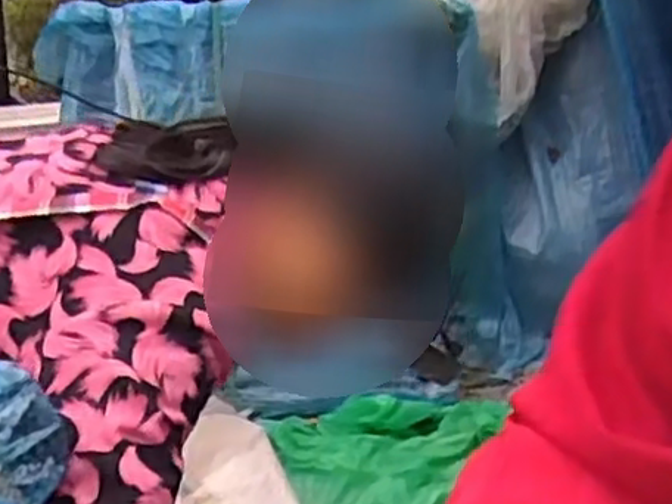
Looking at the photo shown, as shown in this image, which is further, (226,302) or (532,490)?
(226,302)

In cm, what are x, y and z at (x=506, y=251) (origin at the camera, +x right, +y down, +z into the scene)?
(42.1, -0.2, 226.1)

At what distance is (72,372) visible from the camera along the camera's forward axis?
756 mm

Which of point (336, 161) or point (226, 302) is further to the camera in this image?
point (336, 161)

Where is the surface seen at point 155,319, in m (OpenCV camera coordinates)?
(-0.145, 0.053, 0.759)

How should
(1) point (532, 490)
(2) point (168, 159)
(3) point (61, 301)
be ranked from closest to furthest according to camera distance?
1. (1) point (532, 490)
2. (3) point (61, 301)
3. (2) point (168, 159)

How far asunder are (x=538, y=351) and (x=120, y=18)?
1.253m

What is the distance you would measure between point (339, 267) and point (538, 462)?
21.68 inches

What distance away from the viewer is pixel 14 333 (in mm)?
789

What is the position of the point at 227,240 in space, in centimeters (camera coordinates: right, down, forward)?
(-9.4, -1.0, 81.3)

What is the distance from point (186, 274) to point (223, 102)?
1343 mm

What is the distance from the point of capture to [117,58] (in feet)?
6.522

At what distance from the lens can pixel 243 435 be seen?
179.5 centimetres

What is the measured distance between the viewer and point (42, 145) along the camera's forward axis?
0.904m

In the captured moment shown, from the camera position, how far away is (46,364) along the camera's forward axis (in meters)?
0.763

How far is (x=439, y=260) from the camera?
0.875 m

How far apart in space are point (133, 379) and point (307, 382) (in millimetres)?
216

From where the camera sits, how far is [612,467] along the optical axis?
0.290 m

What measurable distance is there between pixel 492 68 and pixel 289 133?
516 millimetres

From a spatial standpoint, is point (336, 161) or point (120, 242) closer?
point (120, 242)

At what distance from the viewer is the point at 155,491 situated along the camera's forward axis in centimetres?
70.4

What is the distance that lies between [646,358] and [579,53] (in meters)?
2.132

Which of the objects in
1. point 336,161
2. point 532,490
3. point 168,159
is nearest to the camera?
point 532,490
